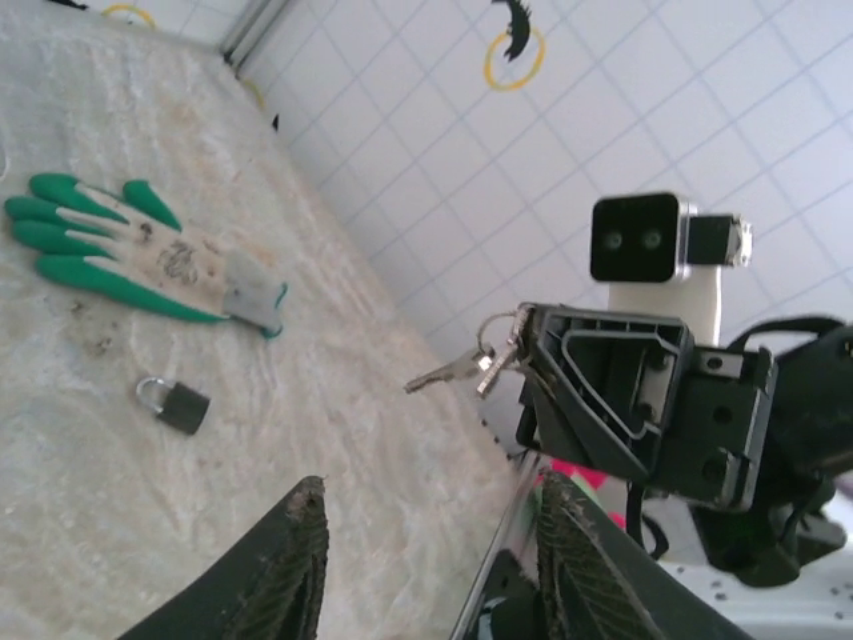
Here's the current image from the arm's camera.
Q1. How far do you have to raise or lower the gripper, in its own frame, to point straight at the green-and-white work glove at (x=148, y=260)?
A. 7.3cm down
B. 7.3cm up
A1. A. 7.3cm down

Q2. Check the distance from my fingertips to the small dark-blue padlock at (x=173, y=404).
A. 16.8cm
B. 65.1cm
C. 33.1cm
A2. C. 33.1cm

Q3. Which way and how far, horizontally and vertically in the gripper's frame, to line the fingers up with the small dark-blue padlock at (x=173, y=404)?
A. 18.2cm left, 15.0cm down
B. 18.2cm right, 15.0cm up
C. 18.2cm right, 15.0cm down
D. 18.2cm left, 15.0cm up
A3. A. 18.2cm left, 15.0cm down

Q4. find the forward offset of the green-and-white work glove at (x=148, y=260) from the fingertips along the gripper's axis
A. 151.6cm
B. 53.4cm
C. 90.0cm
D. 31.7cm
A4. D. 31.7cm

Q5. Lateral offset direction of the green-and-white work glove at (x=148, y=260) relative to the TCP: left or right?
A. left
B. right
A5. A. left

